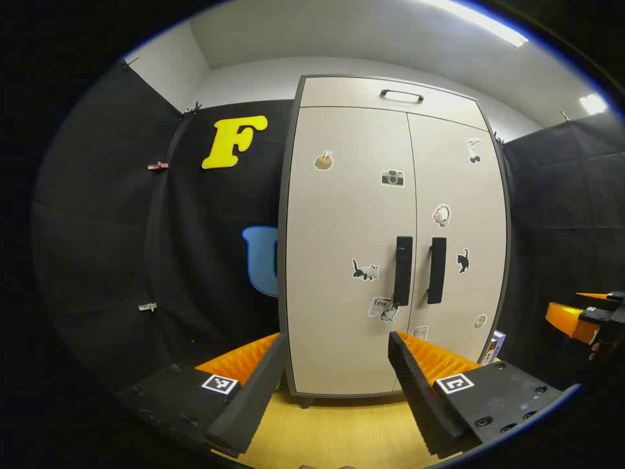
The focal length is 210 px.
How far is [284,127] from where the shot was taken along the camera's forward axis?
812mm

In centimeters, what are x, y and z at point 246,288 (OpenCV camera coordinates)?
(-27.2, 24.6, 78.9)

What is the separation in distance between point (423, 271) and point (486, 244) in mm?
184

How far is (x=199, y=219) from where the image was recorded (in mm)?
797

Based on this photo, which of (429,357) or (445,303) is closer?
(429,357)

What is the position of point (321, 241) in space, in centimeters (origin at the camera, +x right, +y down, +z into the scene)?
(1.7, 1.5, 39.5)

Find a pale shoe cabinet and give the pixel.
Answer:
(375, 260)

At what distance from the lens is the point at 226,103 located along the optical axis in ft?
2.83

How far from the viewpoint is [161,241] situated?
75.6 centimetres

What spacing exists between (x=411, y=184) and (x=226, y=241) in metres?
0.70

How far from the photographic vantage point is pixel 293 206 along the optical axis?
0.40m

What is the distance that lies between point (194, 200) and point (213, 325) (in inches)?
25.07

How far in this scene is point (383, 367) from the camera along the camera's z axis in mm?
382

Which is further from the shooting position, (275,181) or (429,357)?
(275,181)

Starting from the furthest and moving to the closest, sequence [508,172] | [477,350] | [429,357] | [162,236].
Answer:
1. [162,236]
2. [508,172]
3. [477,350]
4. [429,357]

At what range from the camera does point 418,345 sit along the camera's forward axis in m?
0.10

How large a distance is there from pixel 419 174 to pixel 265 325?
0.83 metres

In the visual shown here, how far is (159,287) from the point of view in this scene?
0.74 meters
